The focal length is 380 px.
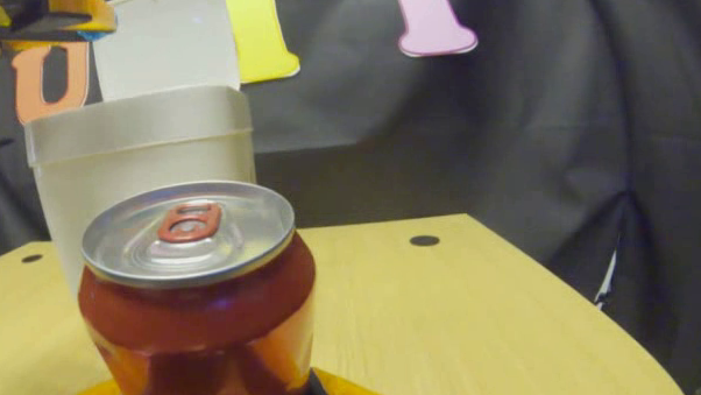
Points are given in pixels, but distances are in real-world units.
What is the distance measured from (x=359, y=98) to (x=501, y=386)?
2.057 feet

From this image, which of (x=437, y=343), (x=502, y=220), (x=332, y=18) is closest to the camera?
(x=437, y=343)

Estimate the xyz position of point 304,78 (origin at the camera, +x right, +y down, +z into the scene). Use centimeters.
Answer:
(-8.2, -27.8, 73.5)

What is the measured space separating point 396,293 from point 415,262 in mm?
111

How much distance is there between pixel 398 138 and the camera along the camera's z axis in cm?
75.8

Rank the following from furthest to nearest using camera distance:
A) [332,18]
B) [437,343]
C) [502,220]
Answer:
[502,220] → [332,18] → [437,343]

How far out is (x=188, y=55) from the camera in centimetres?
41.4

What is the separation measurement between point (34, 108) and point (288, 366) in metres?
1.092

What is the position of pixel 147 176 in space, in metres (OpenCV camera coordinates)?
(-0.160, -0.021, 0.265)

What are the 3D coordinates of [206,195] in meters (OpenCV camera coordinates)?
(-0.041, -0.001, 0.100)

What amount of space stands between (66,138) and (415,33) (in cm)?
67.3

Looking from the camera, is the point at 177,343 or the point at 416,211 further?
the point at 416,211

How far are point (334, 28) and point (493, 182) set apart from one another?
491mm

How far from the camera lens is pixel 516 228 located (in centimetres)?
80.1

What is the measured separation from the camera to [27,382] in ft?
0.762

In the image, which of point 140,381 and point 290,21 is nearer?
point 140,381

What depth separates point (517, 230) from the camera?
2.631 ft

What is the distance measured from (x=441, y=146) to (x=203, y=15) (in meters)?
0.538

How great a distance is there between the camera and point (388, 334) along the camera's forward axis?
1.277 feet

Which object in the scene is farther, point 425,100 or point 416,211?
point 416,211

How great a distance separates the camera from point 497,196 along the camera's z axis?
2.588 ft

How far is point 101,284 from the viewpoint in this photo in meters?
0.068

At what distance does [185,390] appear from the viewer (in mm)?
71
